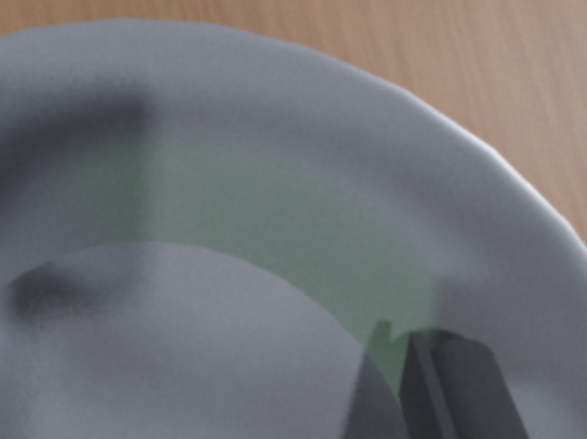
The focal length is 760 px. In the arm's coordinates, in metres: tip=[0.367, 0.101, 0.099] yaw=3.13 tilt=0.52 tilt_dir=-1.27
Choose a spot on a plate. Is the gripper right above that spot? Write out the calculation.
Plate: pixel (168, 328)
Spot straight below the gripper: (189, 330)
Error right in the image ≈ -0.004 m
Error up in the image ≈ 0.001 m
Image right, in the arm's axes = (cos(yaw), sin(yaw)) = (cos(3.13), sin(3.13)) = (-1.000, 0.012)
Image up, in the arm's axes = (-sin(yaw), cos(yaw)) = (-0.012, -1.000)
Move = error right * image right + error up * image up = -0.004 * (-1.000, 0.012) + 0.001 * (-0.012, -1.000) = (0.004, -0.001) m
New position = tip + move = (0.367, 0.101) + (0.004, -0.001) = (0.371, 0.100) m
Distance to move = sqrt(0.004^2 + (-0.001)^2) = 0.004 m
Lined up (within 0.02 m)? 0.004 < 0.02, so yes
